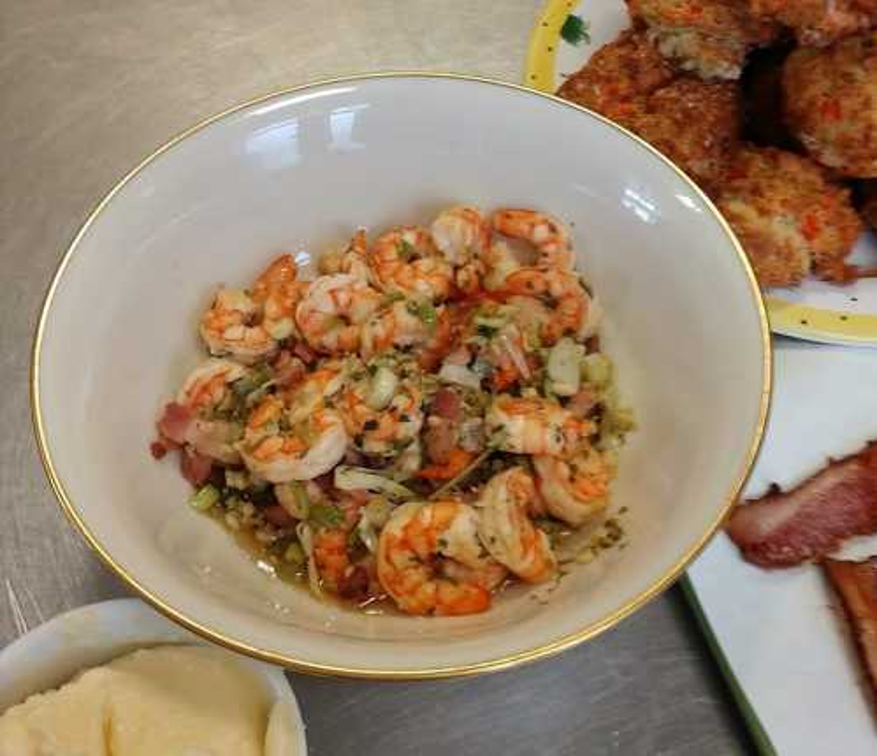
the cooked shrimp at (434, 559) distance to camera (centimeters): 41.3
nearer to lens (the pile of shrimp at (408, 414) / the gold rim on bowl at (399, 672)): gold rim on bowl
distance from camera to the spot at pixel (459, 426) (centimeters): 43.7
larger camera distance the spot at pixel (343, 111) or the spot at pixel (108, 491): spot at pixel (343, 111)
